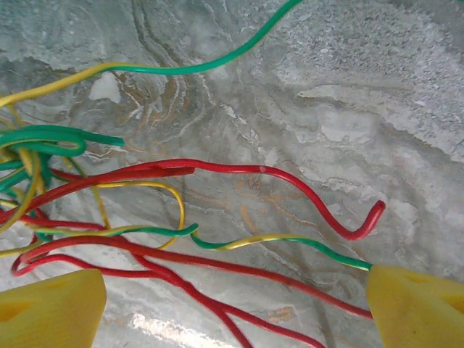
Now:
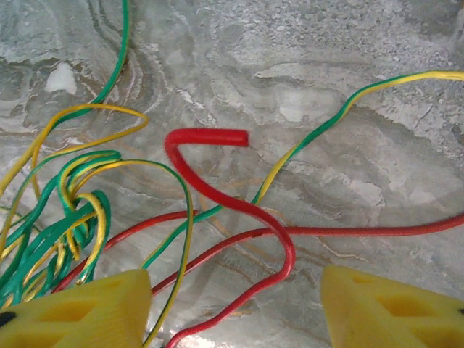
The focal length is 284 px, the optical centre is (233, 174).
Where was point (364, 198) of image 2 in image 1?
[400, 216]
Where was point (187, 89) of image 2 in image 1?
[230, 104]
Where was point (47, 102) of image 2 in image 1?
[91, 109]
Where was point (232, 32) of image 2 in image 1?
[276, 52]
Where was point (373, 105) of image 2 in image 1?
[412, 129]
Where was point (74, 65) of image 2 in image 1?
[118, 75]
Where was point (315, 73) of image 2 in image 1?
[356, 96]
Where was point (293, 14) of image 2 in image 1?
[337, 38]
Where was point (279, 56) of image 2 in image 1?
[322, 78]
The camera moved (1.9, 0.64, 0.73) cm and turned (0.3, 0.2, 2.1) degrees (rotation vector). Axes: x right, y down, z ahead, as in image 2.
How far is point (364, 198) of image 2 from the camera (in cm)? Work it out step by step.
Same point in image 1: (400, 216)
Lens distortion: small
With the camera's turn undone = (400, 216) rotated by (-0.3, -0.2, -2.1) degrees = (400, 211)
Shift in x = 400 − 364 = 36 px
Pixels from centre = 400 − 233 = 167 px
Depth = (focal length × move right − pixels from centre × move ahead) / shift = (284 × 1.9 − 167 × 0.73) / 36 = (539.6 − 121.91) / 36 = 417.69 / 36 = 11.6 cm
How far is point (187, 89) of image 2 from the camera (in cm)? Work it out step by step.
Same point in image 1: (230, 104)
Lens distortion: small
With the camera's turn undone = (230, 104) rotated by (-0.3, -0.2, -2.1) degrees = (226, 106)
Shift in x = 226 − 187 = 39 px
Pixels from centre = 226 − 233 = -7 px
Depth = (focal length × move right − pixels from centre × move ahead) / shift = (284 × 1.9 − (-7) × 0.73) / 39 = (539.6 − (-5.11)) / 39 = 544.71 / 39 = 14.0 cm
